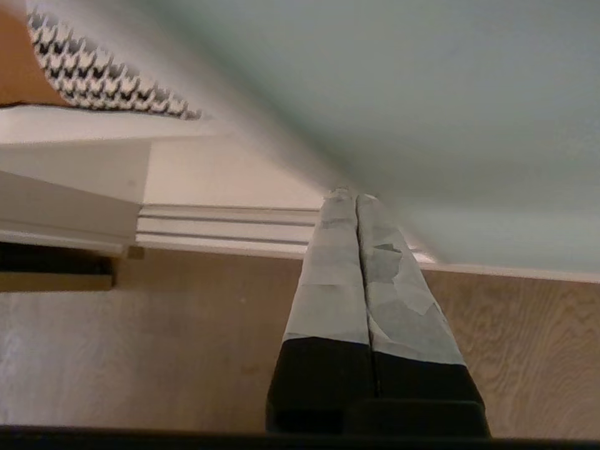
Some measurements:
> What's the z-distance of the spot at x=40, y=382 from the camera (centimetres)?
118.6 cm
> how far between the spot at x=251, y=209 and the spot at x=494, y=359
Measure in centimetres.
59.5 cm
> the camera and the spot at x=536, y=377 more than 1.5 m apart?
no
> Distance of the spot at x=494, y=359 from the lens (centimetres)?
77.1 cm
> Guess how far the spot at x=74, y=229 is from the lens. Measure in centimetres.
87.4 cm
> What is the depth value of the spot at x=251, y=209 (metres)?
0.919 m
